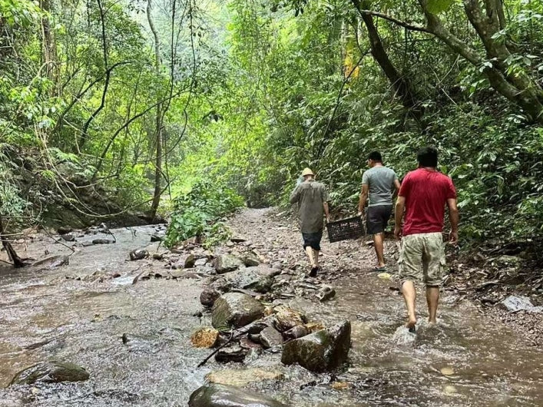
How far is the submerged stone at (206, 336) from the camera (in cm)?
565.2
